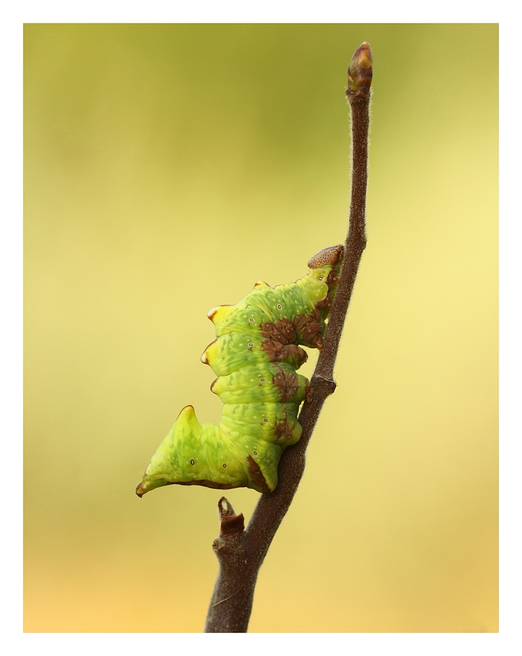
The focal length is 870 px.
how long is the thing, the slender woody stem at (292, 459)

6.0cm

